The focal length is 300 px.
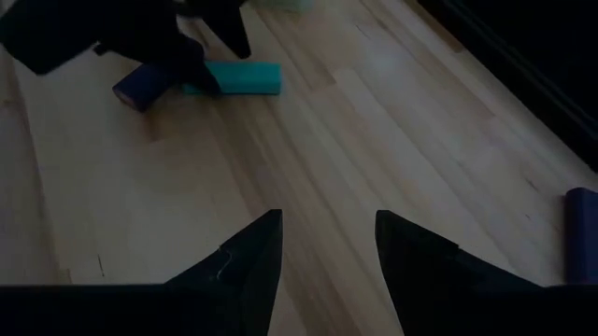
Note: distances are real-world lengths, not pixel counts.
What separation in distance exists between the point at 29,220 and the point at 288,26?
10.10 inches

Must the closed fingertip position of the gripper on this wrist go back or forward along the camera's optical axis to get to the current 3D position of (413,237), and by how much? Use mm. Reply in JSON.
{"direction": "back", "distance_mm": 30}

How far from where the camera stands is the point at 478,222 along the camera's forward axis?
21.9cm

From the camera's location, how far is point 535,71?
279 millimetres

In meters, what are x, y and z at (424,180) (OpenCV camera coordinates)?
(0.095, 0.008, 0.230)

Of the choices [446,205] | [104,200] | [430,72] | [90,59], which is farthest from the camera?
[430,72]

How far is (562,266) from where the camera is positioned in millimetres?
211

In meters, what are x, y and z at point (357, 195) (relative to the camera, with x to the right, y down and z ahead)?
(0.041, 0.018, 0.218)

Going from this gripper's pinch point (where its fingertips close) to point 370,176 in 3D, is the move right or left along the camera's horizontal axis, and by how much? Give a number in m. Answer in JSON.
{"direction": "right", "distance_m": 0.042}

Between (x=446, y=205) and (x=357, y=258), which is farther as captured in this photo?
(x=446, y=205)

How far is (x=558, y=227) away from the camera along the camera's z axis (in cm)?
22.5

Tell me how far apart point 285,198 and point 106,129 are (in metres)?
0.141

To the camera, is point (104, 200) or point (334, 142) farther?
point (334, 142)

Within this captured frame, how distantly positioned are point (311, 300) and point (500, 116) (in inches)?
9.23

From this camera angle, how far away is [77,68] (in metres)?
0.242

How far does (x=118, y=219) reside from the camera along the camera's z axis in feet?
0.625

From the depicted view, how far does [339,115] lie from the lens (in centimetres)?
25.1

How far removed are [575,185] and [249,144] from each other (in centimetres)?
26.7

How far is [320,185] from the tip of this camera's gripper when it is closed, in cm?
11.0

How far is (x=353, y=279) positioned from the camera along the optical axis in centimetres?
19.0

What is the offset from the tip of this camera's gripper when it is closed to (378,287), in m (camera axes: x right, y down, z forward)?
(0.039, 0.055, 0.081)

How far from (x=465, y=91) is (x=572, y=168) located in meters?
0.108

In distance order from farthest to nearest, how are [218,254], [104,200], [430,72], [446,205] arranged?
[430,72]
[446,205]
[104,200]
[218,254]

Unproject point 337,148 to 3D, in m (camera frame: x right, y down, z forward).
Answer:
(0.029, -0.017, 0.235)

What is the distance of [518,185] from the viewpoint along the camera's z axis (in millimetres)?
239

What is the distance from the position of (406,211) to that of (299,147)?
9.2cm

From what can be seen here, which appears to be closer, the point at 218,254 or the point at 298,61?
the point at 218,254
